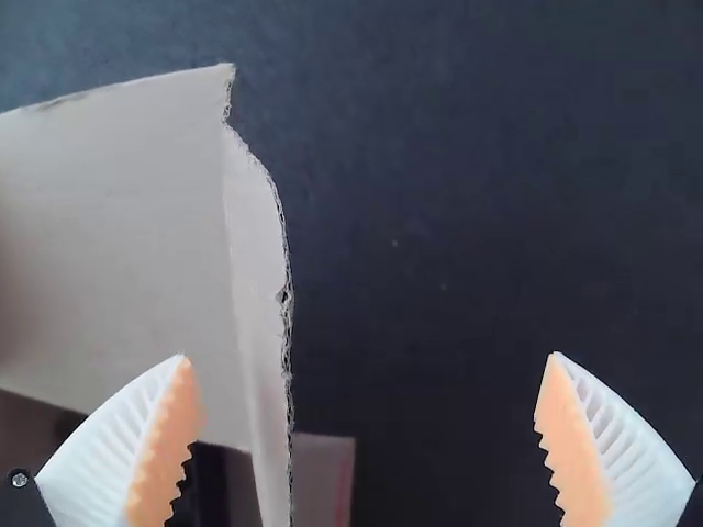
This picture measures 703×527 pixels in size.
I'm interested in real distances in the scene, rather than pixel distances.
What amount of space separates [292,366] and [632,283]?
0.564ft

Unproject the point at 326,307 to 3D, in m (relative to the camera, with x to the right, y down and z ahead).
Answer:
(-0.016, 0.016, 0.301)

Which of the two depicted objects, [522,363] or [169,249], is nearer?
[169,249]

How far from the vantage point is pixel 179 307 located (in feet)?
0.676

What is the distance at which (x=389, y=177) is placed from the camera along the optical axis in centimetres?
30.8

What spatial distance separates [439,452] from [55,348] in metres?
0.179

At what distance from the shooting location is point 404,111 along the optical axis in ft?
1.033

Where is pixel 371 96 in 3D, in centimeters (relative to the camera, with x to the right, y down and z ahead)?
(0.7, -10.0, 32.3)

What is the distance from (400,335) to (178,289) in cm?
11.9

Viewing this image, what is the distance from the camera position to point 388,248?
0.984 feet

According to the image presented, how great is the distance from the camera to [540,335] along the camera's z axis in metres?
0.269

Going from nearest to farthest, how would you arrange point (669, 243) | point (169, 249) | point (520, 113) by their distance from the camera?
point (169, 249) < point (669, 243) < point (520, 113)

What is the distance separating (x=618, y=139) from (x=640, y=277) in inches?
2.87

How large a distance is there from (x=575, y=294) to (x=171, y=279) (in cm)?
17.9

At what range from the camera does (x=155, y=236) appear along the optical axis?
0.207 m

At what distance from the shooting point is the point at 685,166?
265 mm

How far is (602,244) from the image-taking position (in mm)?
270

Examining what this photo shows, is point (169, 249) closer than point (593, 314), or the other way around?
point (169, 249)

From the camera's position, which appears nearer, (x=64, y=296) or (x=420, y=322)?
(x=64, y=296)

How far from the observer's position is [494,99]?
30.3 centimetres

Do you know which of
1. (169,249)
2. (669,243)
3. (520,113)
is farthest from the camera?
(520,113)

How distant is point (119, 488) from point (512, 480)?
20.4 cm

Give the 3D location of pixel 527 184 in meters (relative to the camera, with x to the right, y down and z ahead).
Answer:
(0.083, -0.045, 0.287)
